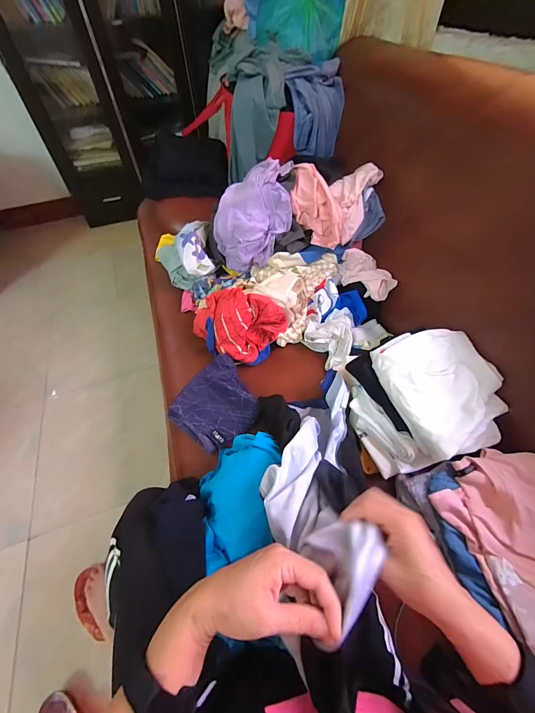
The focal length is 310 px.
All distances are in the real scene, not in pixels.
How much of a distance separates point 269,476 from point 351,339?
368mm

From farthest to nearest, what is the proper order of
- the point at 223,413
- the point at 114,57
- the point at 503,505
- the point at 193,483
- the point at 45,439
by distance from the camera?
the point at 114,57 > the point at 45,439 > the point at 223,413 > the point at 193,483 > the point at 503,505

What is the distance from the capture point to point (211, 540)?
0.46 m

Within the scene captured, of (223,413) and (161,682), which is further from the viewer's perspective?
(223,413)

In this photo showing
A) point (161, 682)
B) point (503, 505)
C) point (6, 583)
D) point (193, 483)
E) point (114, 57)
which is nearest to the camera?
point (161, 682)

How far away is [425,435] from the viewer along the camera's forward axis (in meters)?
0.49

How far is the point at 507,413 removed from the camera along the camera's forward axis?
516 mm

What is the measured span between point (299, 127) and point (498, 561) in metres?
0.99

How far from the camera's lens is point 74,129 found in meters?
1.57

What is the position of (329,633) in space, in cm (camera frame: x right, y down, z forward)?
(5.3, 23.5, 26.3)

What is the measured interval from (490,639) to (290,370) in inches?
20.42

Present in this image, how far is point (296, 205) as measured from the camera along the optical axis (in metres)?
0.75

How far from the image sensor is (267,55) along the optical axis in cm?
80.1

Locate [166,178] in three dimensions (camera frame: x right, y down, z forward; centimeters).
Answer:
(-30.2, -53.2, 92.9)

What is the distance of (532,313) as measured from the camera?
1.917ft

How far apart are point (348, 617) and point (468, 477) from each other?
33.2cm

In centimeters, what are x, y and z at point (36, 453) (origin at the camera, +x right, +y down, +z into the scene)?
(-74.9, 31.5, 100.4)

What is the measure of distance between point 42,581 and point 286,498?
81.9 centimetres

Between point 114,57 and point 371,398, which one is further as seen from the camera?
point 114,57

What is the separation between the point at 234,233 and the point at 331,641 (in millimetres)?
771

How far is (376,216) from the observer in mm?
765

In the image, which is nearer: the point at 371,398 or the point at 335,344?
the point at 371,398

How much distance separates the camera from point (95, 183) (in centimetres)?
169.6
